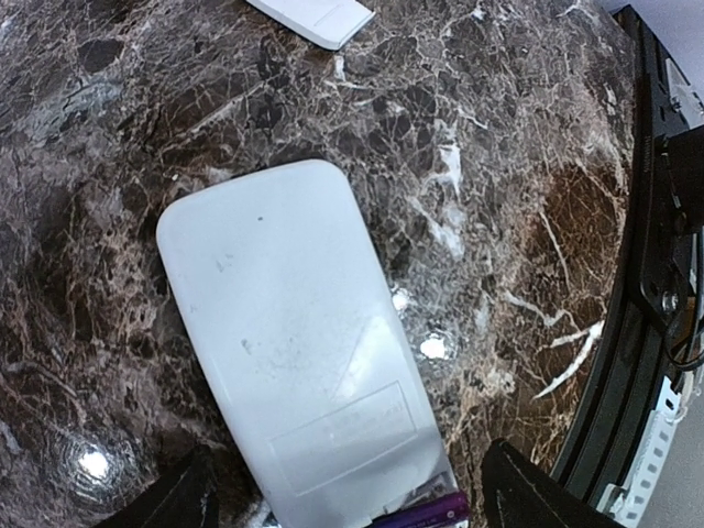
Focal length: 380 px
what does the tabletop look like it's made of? dark brown marble or similar stone
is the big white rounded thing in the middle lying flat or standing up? lying flat
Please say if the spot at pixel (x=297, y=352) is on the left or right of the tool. left
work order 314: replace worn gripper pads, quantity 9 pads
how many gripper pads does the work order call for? 9 pads
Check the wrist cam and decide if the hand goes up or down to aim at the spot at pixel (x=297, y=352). up
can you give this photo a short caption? white rounded object on a brown marbled surface
